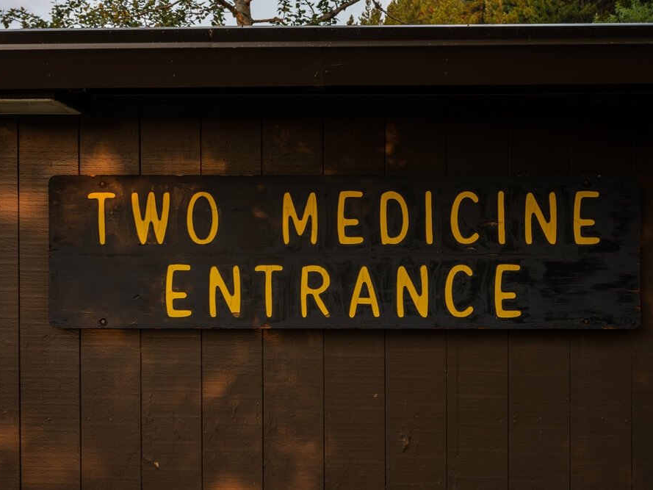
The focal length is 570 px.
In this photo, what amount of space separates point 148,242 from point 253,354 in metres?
0.68

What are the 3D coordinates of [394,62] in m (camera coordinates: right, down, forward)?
(0.25, -0.66, 2.07)

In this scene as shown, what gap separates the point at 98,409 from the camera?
8.43 feet

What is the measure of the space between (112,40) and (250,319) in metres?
1.25

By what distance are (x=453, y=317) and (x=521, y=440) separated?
635 millimetres

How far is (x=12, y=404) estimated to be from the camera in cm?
258

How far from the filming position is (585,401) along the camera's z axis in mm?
2520

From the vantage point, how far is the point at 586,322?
8.11 feet

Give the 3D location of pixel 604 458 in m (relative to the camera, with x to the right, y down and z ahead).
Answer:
(1.23, 0.94, 2.51)

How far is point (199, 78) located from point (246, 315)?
1.02 meters

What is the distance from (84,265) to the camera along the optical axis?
2.51m

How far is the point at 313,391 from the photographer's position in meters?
2.56

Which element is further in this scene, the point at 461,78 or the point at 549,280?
the point at 549,280

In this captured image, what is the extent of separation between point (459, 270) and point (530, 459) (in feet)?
2.97

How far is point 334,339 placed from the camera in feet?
8.37

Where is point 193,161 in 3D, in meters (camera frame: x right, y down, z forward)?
(-0.60, -0.37, 2.56)

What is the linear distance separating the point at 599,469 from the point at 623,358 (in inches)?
20.0

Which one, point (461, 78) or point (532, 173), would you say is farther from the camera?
point (532, 173)

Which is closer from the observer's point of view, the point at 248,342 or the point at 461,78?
the point at 461,78

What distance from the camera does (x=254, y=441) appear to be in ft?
8.41

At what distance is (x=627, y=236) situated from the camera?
2.45 m
